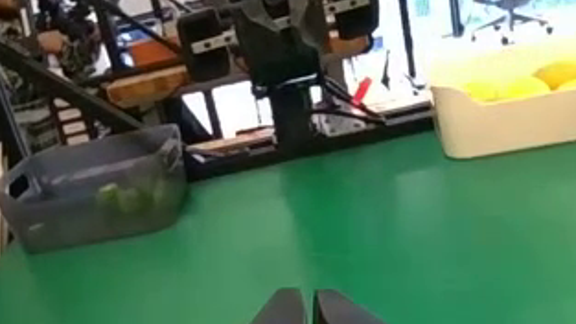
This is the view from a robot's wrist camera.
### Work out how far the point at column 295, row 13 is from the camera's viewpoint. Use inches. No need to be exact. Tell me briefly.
It's about 22 inches away.

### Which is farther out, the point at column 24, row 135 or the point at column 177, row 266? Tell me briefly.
That's the point at column 24, row 135.

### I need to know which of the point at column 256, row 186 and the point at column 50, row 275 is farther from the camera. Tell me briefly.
My answer is the point at column 256, row 186.

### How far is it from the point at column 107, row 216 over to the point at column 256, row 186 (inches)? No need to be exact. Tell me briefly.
Roughly 7 inches in a straight line.

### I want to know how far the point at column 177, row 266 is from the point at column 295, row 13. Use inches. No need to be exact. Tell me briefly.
Around 10 inches, point to point.

